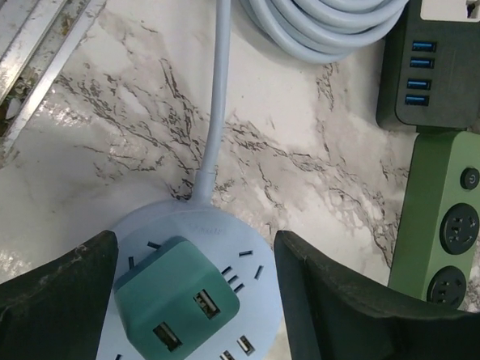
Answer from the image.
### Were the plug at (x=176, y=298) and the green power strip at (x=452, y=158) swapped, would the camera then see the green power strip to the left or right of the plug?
left

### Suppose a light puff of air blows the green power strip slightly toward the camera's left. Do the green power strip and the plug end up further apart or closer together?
closer together

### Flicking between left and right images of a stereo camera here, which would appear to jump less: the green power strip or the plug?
the green power strip

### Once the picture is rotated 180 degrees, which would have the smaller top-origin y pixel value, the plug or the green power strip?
the plug

